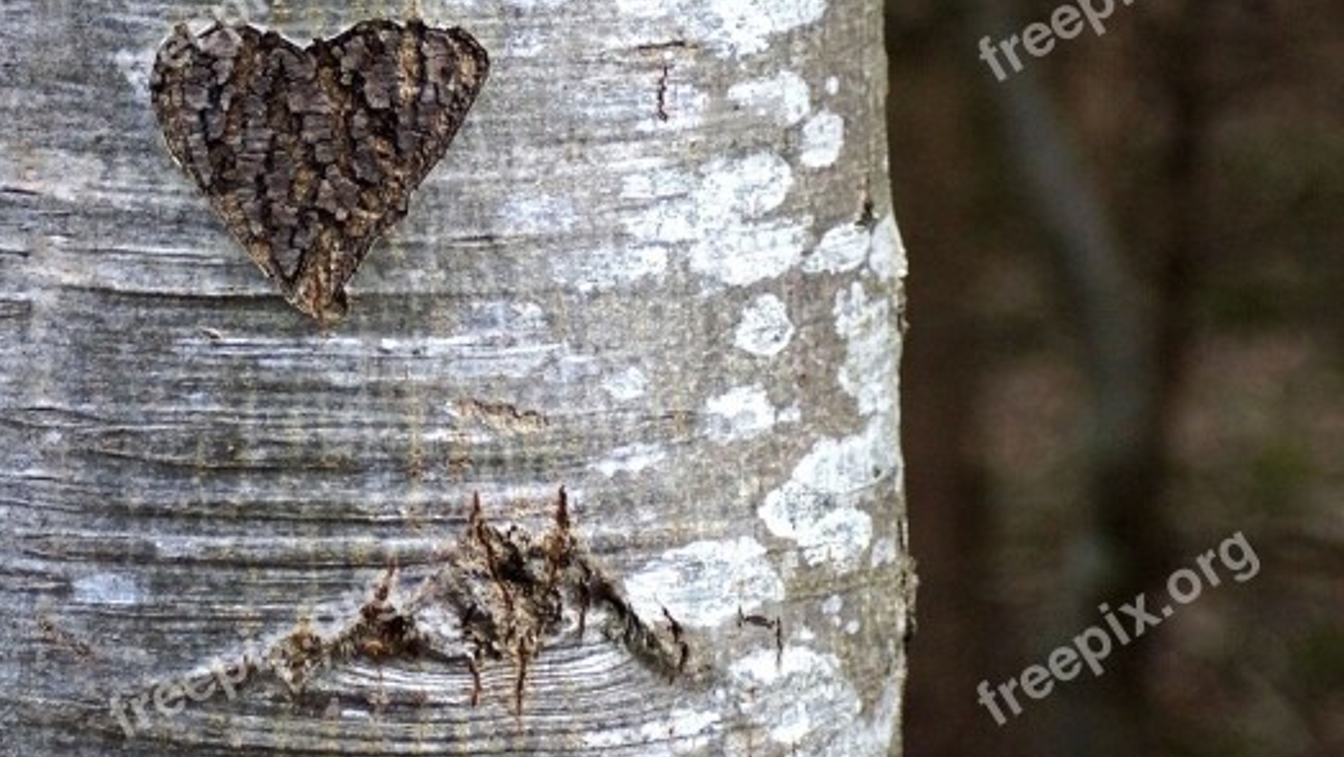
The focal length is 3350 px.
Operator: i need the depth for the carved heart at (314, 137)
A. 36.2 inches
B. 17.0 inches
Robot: A
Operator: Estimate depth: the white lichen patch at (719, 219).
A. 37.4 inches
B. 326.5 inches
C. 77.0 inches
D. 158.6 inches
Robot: A
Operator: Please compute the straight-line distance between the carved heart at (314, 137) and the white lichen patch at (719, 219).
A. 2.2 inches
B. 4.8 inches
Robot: B
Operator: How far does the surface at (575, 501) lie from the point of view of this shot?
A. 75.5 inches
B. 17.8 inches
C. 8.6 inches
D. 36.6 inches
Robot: D
